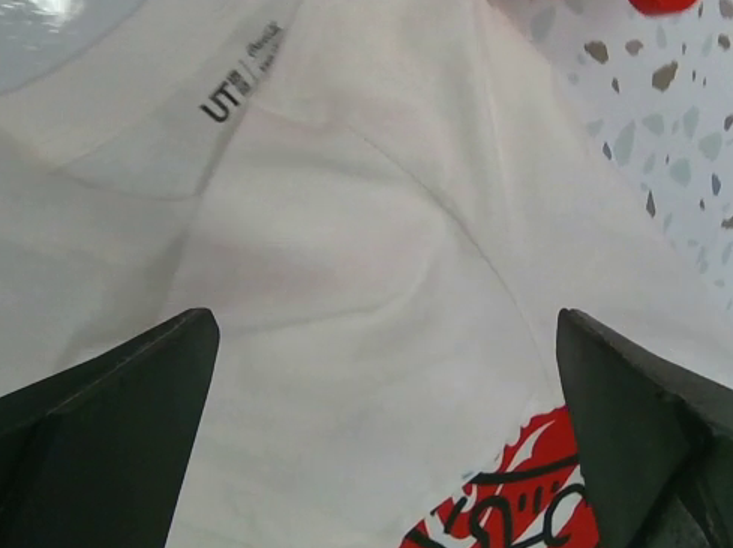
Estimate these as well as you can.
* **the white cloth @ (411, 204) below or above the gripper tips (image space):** Above.
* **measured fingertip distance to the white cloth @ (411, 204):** 13 cm.
